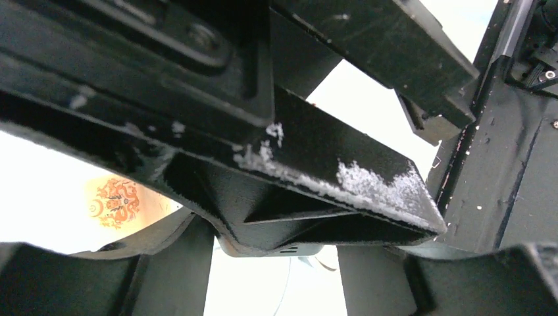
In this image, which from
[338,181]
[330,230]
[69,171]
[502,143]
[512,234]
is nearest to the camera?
[338,181]

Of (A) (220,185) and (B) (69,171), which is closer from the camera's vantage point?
(A) (220,185)

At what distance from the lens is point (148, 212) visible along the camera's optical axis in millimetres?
242

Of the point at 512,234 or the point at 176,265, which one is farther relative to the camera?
the point at 512,234

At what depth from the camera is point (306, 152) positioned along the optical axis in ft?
0.180

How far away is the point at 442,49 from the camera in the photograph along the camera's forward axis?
0.048m

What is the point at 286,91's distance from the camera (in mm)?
61

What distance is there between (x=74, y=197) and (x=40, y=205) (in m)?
0.042

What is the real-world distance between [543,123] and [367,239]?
363mm

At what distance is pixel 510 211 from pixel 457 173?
0.064 m

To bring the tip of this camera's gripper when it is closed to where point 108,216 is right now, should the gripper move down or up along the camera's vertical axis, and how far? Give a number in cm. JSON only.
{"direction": "down", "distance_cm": 3.1}

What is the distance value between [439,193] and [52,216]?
45.1 centimetres

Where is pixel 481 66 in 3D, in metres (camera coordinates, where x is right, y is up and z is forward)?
(0.242, 0.111, 0.338)

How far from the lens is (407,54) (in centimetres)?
5.0

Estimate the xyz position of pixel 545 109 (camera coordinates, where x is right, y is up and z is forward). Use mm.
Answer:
(299, 55, 317)

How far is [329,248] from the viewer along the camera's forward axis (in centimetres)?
29.9

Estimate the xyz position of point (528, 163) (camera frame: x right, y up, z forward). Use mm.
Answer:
(271, -6, 307)

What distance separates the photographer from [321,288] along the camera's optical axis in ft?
0.985

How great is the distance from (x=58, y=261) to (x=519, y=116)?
416 mm

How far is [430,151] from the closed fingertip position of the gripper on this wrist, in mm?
247

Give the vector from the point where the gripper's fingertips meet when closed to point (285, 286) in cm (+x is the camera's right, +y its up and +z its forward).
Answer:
(0.7, -11.7, 15.3)

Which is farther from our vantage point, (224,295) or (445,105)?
(224,295)

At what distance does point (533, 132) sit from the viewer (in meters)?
0.313

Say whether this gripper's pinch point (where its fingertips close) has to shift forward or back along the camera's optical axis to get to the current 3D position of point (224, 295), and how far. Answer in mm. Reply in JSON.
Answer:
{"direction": "forward", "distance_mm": 156}

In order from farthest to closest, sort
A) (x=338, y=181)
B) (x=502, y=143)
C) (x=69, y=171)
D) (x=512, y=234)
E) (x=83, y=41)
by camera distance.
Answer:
(x=69, y=171) > (x=502, y=143) > (x=512, y=234) > (x=338, y=181) > (x=83, y=41)

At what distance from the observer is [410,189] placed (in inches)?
2.85

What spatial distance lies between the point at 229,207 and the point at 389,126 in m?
0.292
